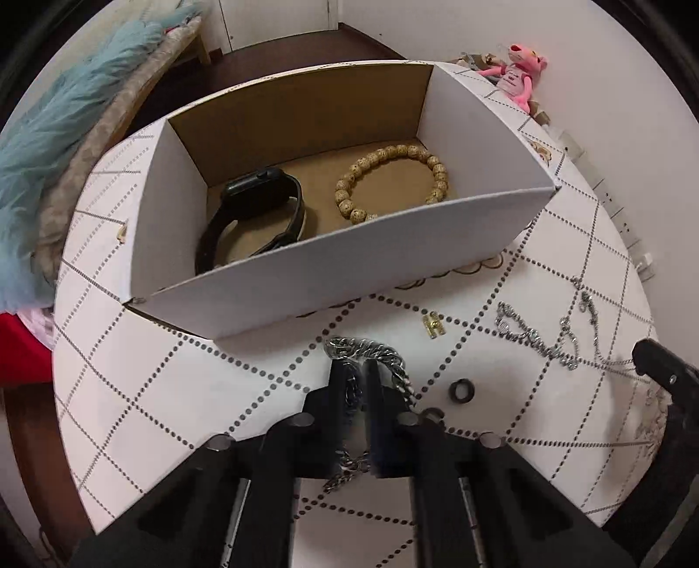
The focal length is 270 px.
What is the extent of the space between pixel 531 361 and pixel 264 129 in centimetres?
21.5

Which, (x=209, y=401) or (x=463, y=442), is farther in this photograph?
(x=209, y=401)

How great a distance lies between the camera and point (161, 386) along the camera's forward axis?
12.2cm

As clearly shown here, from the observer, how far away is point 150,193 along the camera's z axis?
0.087m

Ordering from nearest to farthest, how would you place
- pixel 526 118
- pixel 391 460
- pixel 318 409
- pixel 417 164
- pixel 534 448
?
pixel 391 460, pixel 318 409, pixel 534 448, pixel 417 164, pixel 526 118

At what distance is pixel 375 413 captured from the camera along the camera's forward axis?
8.4 cm

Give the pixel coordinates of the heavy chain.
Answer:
[376, 354]

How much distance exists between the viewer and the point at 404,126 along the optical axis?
0.168 metres

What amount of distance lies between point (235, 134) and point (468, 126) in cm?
14.2

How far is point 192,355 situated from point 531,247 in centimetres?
22.5

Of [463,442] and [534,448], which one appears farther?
[534,448]

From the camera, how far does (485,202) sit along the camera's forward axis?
81 millimetres

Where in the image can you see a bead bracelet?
(393, 181)

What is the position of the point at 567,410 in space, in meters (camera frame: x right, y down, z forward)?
(0.136, 0.072, 0.117)

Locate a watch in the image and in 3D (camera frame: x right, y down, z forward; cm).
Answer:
[258, 210], at (-5.5, -5.1, 14.6)

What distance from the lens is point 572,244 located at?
0.512 ft

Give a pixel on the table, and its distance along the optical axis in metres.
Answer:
[175, 385], 0.123 metres

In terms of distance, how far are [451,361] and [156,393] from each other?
0.169 metres

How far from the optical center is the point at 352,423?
0.119 m

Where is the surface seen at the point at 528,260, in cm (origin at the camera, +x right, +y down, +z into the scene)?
(12.0, -2.5, 15.1)

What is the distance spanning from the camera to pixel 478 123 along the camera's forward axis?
0.114 metres

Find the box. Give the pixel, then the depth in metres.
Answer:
(332, 267), 0.093 metres
